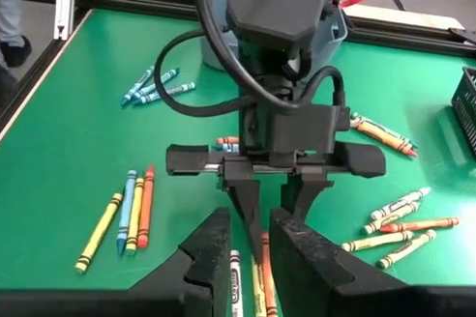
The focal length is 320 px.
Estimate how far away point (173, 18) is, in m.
0.554
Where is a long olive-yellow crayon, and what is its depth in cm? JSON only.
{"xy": [82, 265], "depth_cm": 25.4}
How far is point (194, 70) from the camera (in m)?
0.458
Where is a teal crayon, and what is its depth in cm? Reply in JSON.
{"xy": [129, 191], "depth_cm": 30.2}
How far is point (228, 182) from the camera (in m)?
0.246
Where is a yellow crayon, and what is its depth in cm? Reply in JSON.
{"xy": [133, 227], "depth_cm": 28.0}
